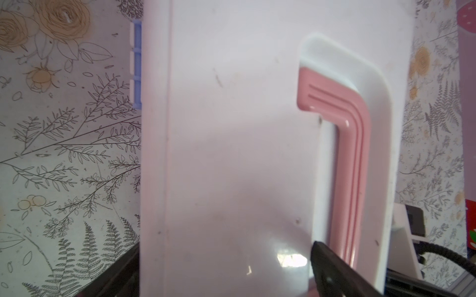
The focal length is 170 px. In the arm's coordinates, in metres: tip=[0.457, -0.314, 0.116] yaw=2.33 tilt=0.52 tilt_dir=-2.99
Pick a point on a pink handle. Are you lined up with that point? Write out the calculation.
Pink handle: at (324, 97)
Spot straight below the gripper: (230, 250)
Gap right in the picture ≈ 0.042 m
Gap up in the picture ≈ 0.077 m
Picture right, in the arm's axes = (cos(yaw), sin(yaw)) = (cos(2.33), sin(2.33)) = (-0.688, 0.725)
Picture up, in the arm's axes = (-sin(yaw), cos(yaw)) = (-0.725, -0.688)
Move = gap right · picture right + gap up · picture up = 0.042 · (-0.688, 0.725) + 0.077 · (-0.725, -0.688) = (-0.085, -0.023) m
New position = tip + move = (0.457, -0.314) + (-0.085, -0.023) = (0.372, -0.337) m
Length of the move = √((-0.085)² + (-0.023)²) = 0.088 m
Lined up (within 0.02 m)? 0.088 ≥ 0.02, so no
